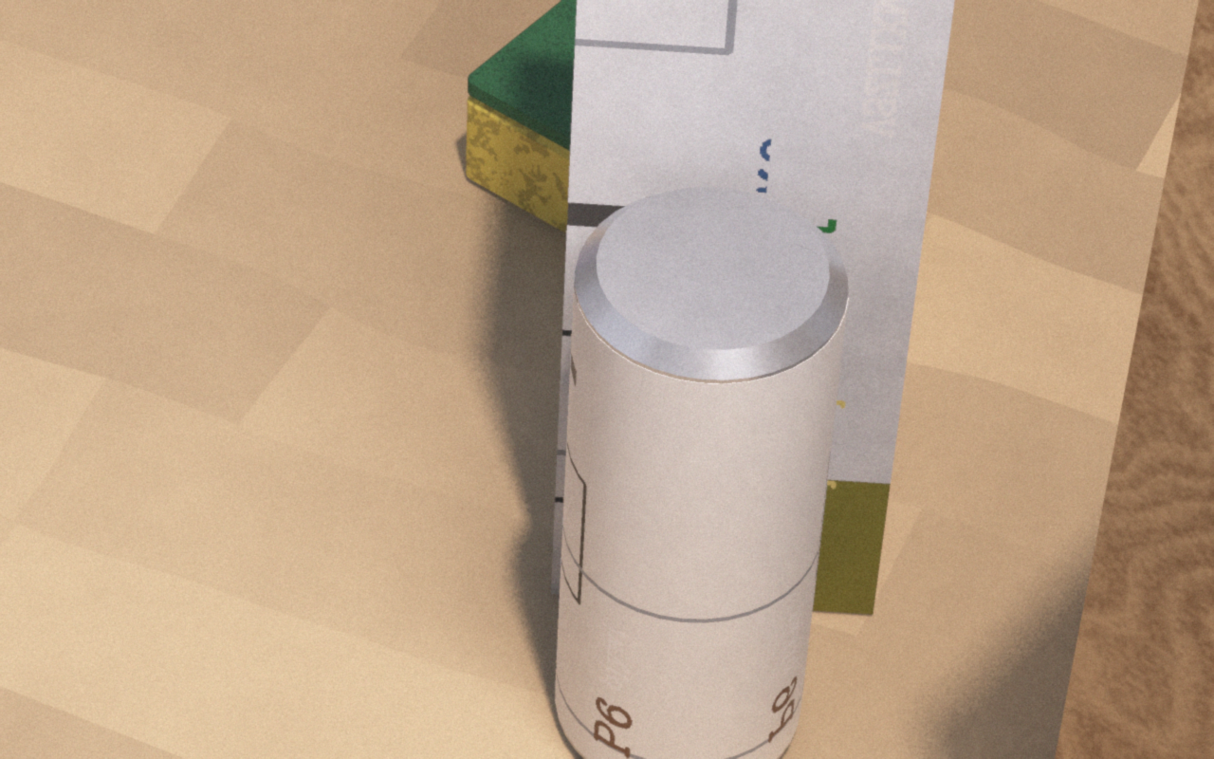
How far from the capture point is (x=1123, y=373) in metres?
0.943

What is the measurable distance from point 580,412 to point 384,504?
131 millimetres

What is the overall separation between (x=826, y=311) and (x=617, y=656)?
0.317ft

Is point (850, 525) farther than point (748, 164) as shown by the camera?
Yes

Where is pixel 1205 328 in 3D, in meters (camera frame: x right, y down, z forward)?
(0.096, -0.008, 0.642)

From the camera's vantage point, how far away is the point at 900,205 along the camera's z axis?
0.798 m

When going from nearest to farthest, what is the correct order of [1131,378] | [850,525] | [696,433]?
[1131,378] → [696,433] → [850,525]

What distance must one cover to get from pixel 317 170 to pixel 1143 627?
0.343 meters

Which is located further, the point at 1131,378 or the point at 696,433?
the point at 696,433

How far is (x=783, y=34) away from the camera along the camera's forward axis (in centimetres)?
76.7

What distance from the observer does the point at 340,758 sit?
85.4 cm

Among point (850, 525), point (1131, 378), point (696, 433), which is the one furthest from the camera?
point (850, 525)

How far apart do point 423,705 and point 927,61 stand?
0.626ft

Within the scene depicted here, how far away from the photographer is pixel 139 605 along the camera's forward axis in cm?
88.1

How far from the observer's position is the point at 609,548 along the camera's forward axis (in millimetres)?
799

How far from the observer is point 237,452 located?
914mm

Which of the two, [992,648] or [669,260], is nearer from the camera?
[669,260]

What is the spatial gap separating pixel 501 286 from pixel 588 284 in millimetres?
189

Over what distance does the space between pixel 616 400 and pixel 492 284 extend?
0.191 meters

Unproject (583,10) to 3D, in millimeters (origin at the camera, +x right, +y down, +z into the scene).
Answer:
(-4, -70, 766)

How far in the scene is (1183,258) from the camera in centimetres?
63.6

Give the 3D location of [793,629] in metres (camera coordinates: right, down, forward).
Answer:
(0.038, 0.051, 0.823)

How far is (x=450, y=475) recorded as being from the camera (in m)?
0.912
